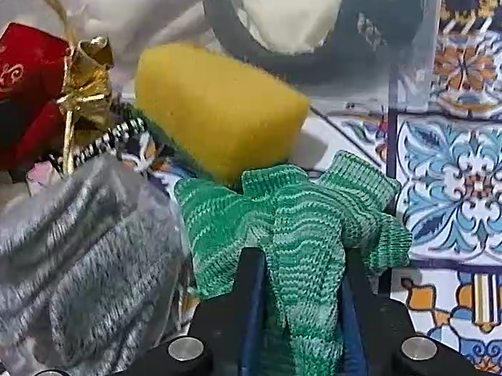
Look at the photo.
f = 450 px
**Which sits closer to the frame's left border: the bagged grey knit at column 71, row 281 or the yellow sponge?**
the bagged grey knit

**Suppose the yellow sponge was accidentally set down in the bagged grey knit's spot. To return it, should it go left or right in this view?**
right

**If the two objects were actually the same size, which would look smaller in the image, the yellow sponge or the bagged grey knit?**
the yellow sponge

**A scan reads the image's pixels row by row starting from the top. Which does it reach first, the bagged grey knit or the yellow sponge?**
the yellow sponge

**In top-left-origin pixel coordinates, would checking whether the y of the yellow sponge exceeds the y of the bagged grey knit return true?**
no

